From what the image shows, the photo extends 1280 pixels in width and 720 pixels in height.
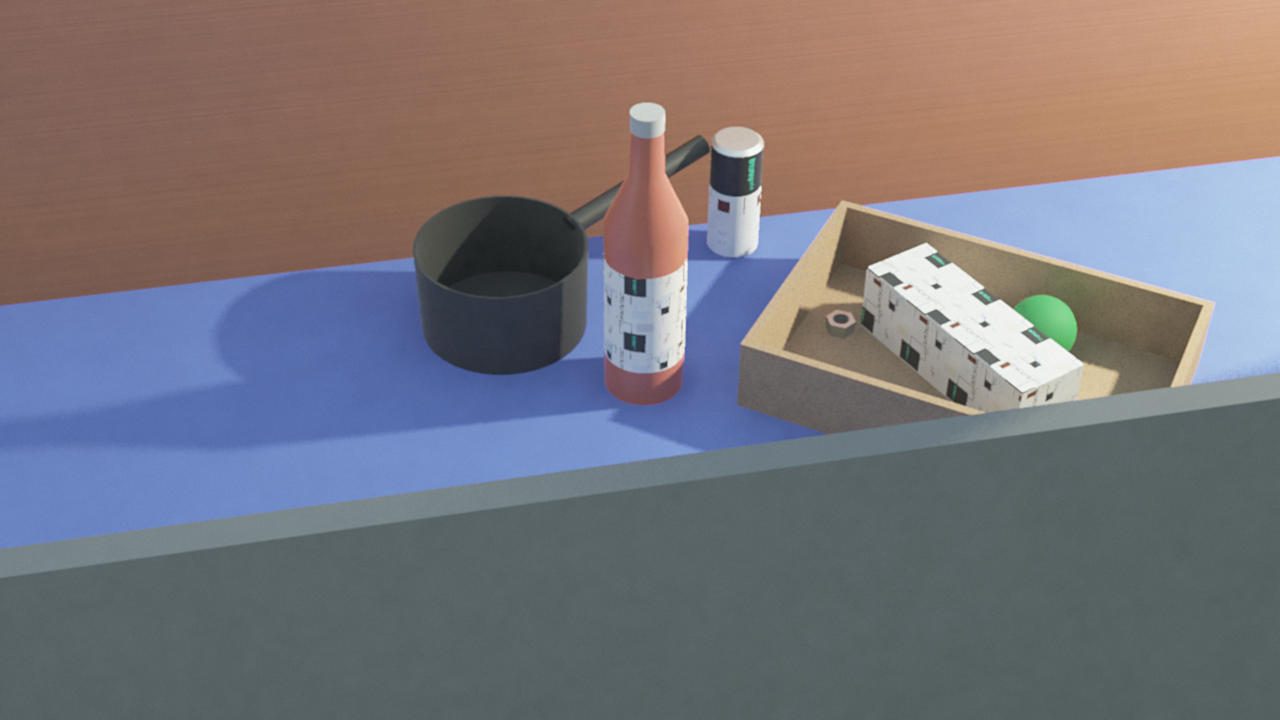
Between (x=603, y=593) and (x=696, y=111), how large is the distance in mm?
1148

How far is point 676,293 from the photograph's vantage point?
1.65m

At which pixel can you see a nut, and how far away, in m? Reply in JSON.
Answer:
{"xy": [840, 324], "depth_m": 1.793}

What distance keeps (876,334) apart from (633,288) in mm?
291

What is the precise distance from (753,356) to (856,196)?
53.8cm

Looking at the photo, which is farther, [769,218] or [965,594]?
[769,218]

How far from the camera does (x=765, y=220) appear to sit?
1957 mm

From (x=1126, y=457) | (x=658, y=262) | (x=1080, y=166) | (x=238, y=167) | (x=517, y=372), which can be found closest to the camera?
(x=1126, y=457)

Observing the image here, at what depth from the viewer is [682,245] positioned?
162.6cm

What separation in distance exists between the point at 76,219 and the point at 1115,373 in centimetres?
109.7

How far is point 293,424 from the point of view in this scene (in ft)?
5.57

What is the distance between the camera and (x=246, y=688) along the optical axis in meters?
0.95

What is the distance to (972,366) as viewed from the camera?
1.68 metres

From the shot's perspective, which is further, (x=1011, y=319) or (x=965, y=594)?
(x=1011, y=319)

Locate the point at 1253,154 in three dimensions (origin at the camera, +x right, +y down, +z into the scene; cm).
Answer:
(75.9, -25.4, 224.6)

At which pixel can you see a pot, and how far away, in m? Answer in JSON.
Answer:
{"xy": [507, 265], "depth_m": 1.871}

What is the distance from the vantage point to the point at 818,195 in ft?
7.04

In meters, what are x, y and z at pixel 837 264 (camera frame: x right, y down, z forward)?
(0.204, -0.099, 1.880)

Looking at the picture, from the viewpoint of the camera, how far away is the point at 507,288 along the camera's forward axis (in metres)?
1.85
